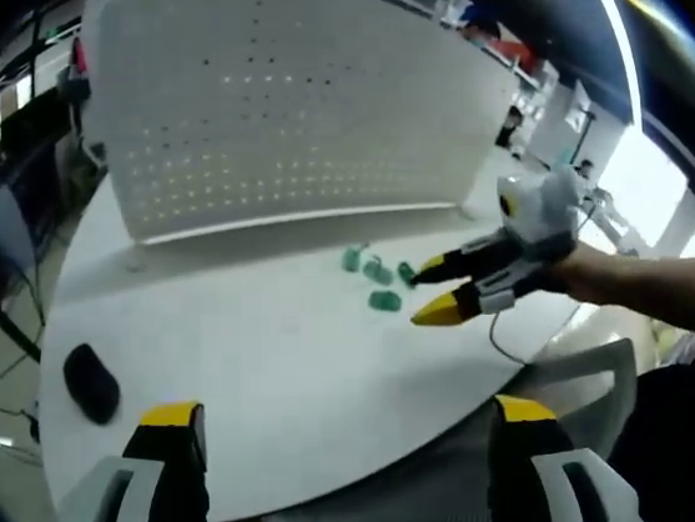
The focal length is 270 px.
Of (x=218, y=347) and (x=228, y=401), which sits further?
(x=218, y=347)

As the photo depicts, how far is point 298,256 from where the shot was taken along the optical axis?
1.269ft

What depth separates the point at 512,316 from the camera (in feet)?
1.280

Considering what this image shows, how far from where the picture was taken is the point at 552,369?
317 millimetres

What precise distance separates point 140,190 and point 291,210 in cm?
24.8

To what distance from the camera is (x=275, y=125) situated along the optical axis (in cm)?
31.5

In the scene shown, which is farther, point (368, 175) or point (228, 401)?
point (368, 175)

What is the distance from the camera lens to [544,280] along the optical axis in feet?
0.633

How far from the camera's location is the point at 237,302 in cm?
30.7

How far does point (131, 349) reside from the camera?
0.223m

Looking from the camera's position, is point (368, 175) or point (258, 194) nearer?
point (258, 194)

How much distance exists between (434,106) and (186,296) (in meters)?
0.486

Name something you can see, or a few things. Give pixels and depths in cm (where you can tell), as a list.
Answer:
- white table (253, 362): 25.9 cm
- black computer mouse (91, 385)

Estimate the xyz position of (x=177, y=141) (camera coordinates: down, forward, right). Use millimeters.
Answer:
(-155, 262, -213)

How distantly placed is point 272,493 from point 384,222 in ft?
1.499

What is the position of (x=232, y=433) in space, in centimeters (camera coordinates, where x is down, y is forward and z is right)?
(16.4, 19.8, -11.1)

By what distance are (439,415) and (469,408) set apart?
4.5 cm

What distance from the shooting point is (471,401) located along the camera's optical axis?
26.9 centimetres
